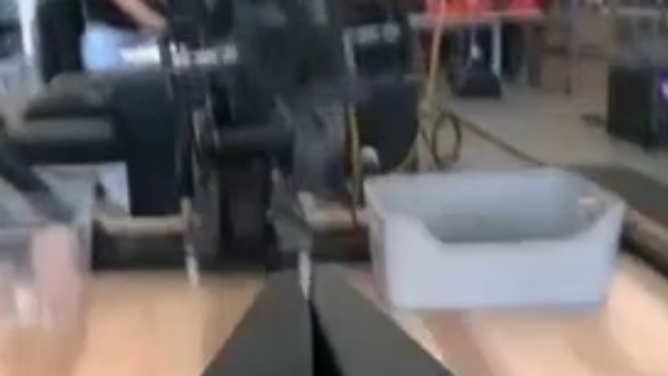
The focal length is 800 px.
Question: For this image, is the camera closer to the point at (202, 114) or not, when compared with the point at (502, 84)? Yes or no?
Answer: Yes

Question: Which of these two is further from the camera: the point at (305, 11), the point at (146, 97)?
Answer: The point at (146, 97) is farther.

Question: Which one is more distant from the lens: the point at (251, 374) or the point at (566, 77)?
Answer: The point at (566, 77) is further.

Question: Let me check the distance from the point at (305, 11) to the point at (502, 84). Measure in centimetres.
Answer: Just about 416.2 centimeters.

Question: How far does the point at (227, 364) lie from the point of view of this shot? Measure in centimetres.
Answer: 7.8 centimeters from the camera.

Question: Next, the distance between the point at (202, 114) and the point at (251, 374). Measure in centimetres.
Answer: Roughly 66.4 centimeters.

